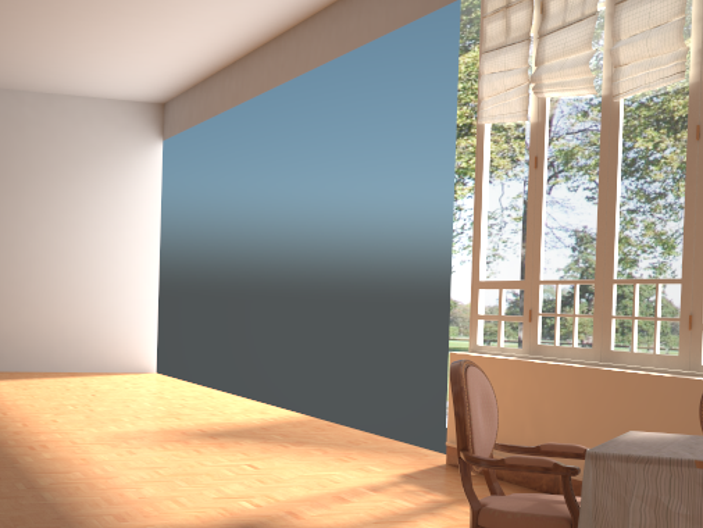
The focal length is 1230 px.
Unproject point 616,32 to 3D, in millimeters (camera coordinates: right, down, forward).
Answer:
(1523, -1326, 7170)

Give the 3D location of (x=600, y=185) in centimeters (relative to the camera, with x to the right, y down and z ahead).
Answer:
(148, -46, 735)

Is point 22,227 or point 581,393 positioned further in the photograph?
point 22,227

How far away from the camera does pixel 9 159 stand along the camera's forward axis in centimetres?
1761

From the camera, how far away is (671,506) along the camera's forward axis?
12.3ft

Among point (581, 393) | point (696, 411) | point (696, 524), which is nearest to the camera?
point (696, 524)

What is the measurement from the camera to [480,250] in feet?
28.7

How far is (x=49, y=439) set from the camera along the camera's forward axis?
9.44m

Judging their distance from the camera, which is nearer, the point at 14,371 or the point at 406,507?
the point at 406,507

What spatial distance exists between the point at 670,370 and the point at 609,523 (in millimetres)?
2946

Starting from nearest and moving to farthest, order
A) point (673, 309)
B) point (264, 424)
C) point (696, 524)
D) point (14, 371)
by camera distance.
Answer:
point (696, 524) → point (673, 309) → point (264, 424) → point (14, 371)

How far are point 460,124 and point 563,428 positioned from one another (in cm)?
824

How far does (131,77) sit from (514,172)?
911 centimetres

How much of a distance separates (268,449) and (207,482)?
1823mm

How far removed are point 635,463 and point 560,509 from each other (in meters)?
0.49

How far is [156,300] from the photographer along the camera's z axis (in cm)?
1836

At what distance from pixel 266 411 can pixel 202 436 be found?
2492 millimetres

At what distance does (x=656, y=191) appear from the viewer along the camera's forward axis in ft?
22.5

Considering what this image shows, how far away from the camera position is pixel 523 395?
7775 mm

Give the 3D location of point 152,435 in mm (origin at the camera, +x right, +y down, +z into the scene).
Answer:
(-1621, 1396, 9961)

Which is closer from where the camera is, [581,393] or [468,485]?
[468,485]

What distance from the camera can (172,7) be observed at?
40.7 feet

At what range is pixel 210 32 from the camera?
44.2ft
